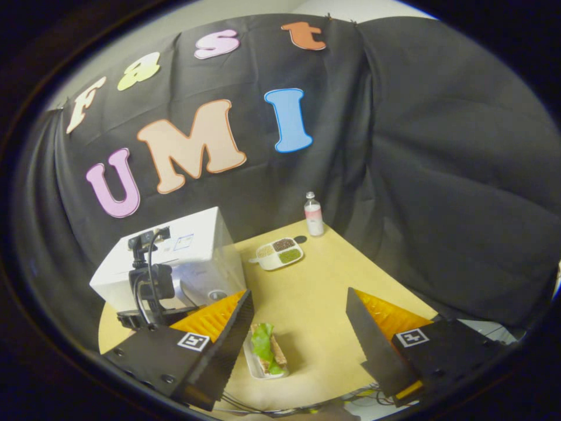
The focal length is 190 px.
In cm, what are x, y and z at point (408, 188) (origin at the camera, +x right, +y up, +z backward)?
(50.0, 10.4, -61.4)

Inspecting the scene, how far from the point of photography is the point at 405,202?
650mm

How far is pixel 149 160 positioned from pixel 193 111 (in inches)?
9.91

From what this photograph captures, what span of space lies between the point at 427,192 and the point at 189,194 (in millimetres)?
889

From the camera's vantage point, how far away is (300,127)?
65.8cm

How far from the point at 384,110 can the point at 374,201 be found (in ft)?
1.63

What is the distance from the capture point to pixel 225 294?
35.3cm

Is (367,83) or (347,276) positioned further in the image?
(367,83)

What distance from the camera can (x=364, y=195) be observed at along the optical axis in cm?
85.0

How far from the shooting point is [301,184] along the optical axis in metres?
0.76

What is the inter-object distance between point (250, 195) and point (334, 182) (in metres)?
0.37

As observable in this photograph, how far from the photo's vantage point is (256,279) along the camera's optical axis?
55.3cm

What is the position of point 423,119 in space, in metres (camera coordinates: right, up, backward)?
(0.482, 0.369, -0.431)

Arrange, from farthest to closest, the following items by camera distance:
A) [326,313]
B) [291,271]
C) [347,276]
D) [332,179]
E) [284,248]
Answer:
[332,179] → [284,248] → [291,271] → [347,276] → [326,313]

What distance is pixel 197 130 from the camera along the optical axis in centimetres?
55.8

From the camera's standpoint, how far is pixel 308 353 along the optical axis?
0.918 feet

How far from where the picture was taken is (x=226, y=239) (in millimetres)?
517

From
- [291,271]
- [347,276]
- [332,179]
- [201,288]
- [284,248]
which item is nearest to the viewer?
[201,288]

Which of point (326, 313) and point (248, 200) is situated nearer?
point (326, 313)

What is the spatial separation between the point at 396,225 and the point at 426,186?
0.948 feet

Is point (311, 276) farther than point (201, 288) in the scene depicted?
Yes

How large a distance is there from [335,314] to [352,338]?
8.4 centimetres

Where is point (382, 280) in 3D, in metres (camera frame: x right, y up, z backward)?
(0.265, -0.211, -0.410)
